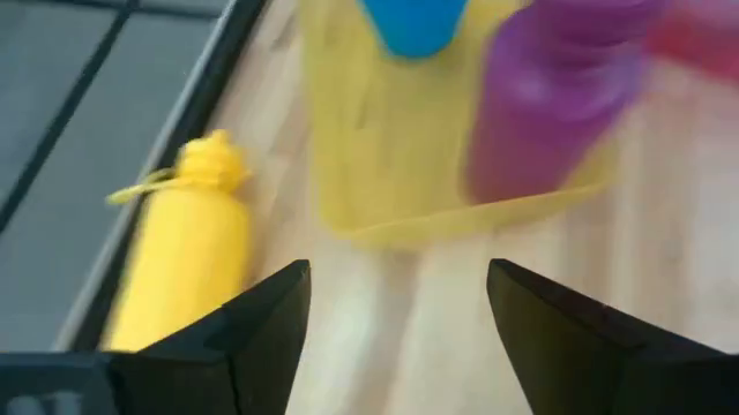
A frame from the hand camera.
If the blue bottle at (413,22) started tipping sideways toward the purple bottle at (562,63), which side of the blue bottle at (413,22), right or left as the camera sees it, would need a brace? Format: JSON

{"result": "right"}

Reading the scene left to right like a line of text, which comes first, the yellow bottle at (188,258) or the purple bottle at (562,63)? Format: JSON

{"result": "the yellow bottle"}

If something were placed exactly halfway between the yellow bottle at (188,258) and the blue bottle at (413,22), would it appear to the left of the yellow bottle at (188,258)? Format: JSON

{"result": "no"}

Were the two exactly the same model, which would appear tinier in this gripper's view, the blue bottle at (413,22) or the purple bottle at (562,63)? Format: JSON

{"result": "the blue bottle"}

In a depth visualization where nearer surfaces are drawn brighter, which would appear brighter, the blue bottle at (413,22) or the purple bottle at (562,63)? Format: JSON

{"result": "the purple bottle"}

